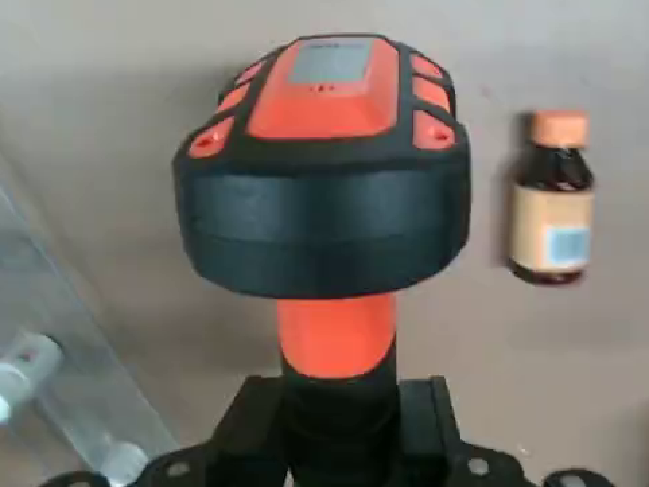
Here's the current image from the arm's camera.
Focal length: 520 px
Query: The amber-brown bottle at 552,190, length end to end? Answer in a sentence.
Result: The overall length of the amber-brown bottle at 552,190 works out to 0.100 meters.
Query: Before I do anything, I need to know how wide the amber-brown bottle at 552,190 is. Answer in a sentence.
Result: Side to side, the width of the amber-brown bottle at 552,190 is about 0.043 meters.
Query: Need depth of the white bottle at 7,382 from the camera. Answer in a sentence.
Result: The depth of the white bottle at 7,382 is 0.319 meters.
